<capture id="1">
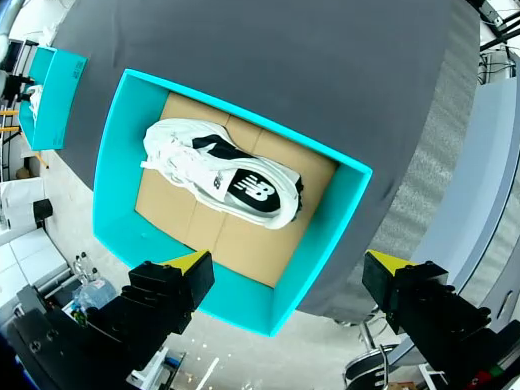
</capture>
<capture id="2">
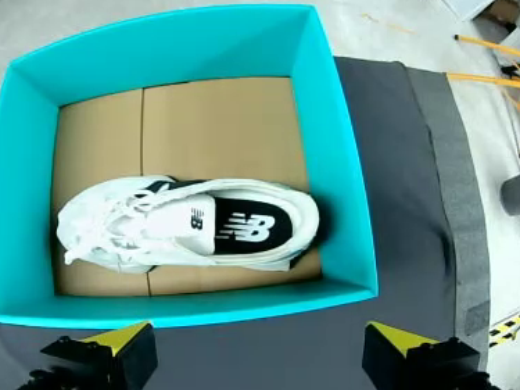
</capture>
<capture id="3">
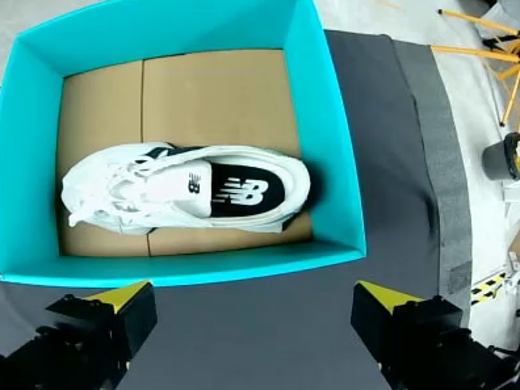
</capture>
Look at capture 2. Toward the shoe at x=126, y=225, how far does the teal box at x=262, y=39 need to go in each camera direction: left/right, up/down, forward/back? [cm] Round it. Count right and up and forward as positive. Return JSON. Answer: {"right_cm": -13, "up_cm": -22, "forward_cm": -4}
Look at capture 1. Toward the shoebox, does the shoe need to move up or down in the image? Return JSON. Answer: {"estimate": "down"}
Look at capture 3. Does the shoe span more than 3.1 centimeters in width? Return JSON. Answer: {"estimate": true}
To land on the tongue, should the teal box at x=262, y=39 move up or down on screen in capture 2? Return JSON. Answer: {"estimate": "down"}
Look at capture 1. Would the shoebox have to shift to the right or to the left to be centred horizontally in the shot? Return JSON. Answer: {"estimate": "right"}
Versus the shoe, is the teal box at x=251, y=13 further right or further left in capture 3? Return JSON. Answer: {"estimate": "right"}
